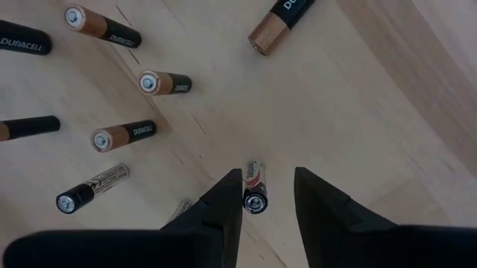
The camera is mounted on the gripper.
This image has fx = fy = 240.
1. State the lateral offset of the copper battery at 113,137 with respect to the gripper tips. In metres, please.
It comes to 0.064 m left.
2. Work out whether, in its camera frame, the gripper shifts up or down to point straight at the copper battery at 113,137.
In the picture, up.
